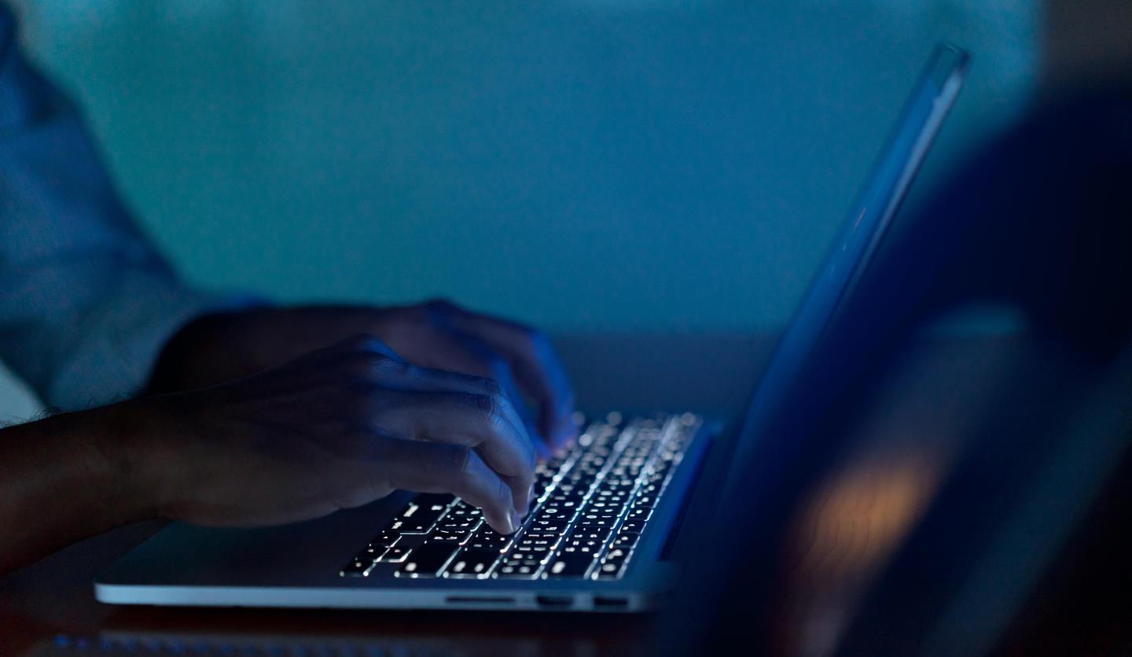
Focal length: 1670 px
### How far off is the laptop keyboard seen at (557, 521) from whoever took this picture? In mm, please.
About 669 mm

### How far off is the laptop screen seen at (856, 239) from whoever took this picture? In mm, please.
About 667 mm

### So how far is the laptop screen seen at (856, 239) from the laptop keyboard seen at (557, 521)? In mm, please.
About 164 mm

